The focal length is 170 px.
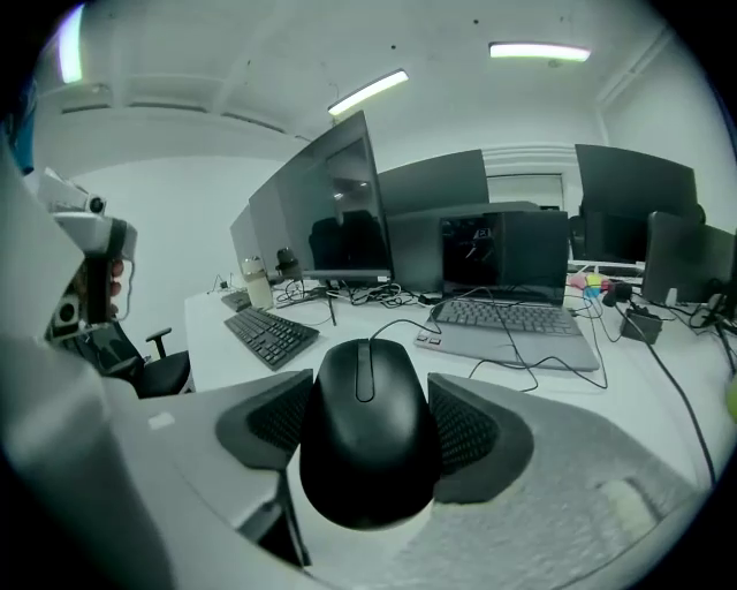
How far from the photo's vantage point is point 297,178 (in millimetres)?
407

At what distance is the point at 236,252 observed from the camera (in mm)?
1065

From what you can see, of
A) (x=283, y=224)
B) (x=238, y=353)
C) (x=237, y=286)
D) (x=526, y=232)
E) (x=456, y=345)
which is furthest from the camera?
(x=237, y=286)

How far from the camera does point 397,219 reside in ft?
1.634

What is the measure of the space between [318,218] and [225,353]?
41.5cm

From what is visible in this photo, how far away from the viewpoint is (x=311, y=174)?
0.376 meters

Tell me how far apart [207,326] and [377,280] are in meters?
0.669

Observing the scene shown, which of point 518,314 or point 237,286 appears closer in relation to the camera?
point 518,314

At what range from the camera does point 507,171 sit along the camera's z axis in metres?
2.038

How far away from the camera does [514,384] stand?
0.173 m

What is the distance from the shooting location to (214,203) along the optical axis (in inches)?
66.22

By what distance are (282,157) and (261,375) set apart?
348.1 cm

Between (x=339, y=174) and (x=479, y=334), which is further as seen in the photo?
(x=339, y=174)

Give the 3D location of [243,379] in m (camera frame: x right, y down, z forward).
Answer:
(-0.232, 0.167, 0.264)

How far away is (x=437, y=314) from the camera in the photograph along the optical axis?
38.0cm

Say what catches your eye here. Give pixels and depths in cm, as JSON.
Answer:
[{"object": "black wired computer mouse", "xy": [369, 432], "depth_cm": 5.9}, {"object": "laptop", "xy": [517, 318], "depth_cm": 28.8}]

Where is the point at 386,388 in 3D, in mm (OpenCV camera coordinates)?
(8, 46, 74)

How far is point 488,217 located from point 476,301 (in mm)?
206
